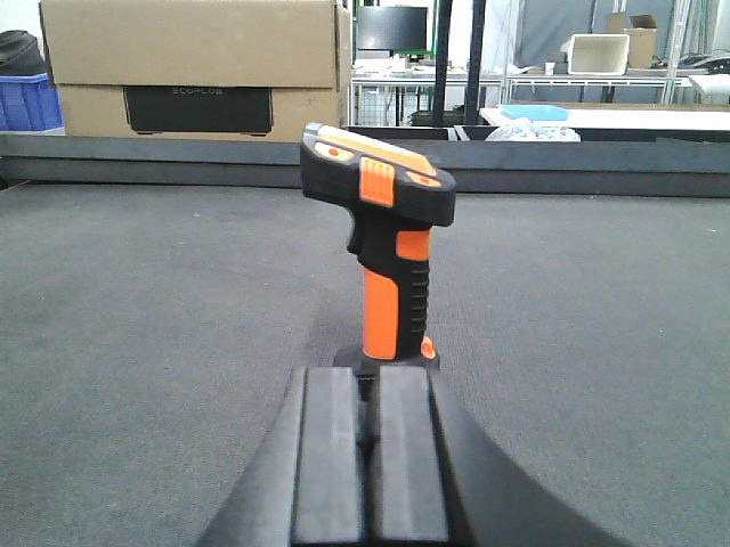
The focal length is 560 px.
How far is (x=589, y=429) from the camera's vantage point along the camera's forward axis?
36.3cm

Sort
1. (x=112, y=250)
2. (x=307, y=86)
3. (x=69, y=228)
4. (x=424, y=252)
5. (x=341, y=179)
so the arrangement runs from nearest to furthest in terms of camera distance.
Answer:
(x=341, y=179)
(x=424, y=252)
(x=112, y=250)
(x=69, y=228)
(x=307, y=86)

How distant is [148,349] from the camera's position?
452 millimetres

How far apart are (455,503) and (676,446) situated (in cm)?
33.3

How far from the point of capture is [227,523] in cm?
7.5

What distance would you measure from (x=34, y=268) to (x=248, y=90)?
45.8 centimetres

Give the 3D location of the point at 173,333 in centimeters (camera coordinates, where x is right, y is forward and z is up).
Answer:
(-16.2, 47.8, -6.8)

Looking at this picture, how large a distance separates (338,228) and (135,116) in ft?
1.486

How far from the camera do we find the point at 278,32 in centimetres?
89.8

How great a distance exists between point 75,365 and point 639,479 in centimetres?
39.2

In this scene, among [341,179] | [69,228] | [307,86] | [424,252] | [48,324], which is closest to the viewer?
[341,179]

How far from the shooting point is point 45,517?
293mm

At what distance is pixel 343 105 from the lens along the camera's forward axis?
3.317 feet

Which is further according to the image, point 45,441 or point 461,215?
point 461,215

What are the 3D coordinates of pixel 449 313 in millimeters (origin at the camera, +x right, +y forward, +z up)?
(78, 515, -55)

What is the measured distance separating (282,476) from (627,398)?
37.1cm

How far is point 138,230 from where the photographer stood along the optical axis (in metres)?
0.733

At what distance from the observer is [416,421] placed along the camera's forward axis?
101mm

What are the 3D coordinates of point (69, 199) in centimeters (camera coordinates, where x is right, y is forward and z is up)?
(-45.7, 87.6, 8.3)

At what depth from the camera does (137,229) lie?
738 mm

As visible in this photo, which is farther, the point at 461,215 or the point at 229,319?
the point at 461,215

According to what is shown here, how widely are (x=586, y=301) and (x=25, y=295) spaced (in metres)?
0.539

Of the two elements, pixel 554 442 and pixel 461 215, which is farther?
pixel 461 215
